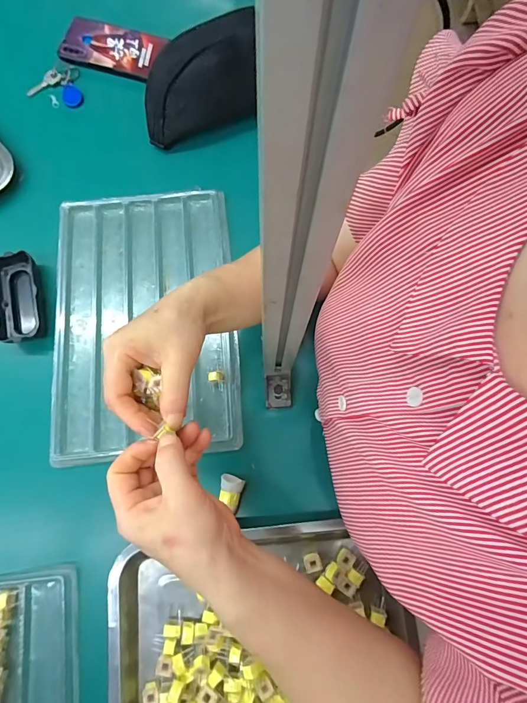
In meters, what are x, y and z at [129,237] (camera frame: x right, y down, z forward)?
(-0.171, -0.146, 0.476)

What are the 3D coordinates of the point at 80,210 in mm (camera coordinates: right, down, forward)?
(-235, -181, 477)

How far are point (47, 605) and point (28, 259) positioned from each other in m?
0.381

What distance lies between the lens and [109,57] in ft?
1.720

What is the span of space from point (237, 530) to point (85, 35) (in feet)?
2.222

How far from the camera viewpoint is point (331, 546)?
0.384 metres

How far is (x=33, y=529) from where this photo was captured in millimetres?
508

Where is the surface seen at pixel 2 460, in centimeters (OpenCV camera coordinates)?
(-37.3, 15.6, 53.4)

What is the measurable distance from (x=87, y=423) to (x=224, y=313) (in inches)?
8.68

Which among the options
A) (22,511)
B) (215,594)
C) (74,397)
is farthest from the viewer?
(22,511)

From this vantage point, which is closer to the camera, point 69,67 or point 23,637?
point 23,637

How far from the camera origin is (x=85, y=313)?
45.8cm

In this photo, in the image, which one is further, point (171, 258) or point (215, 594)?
point (171, 258)

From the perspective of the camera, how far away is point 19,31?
1.793ft

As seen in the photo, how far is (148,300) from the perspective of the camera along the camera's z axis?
0.451m

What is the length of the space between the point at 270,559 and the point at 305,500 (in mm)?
136

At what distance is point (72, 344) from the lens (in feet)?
1.455

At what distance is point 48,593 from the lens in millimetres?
377

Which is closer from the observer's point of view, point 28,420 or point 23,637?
point 23,637

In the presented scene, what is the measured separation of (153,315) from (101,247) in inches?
10.05

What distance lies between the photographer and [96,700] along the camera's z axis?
439mm

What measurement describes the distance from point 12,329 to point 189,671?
0.403 m

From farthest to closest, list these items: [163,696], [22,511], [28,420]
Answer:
[28,420], [22,511], [163,696]
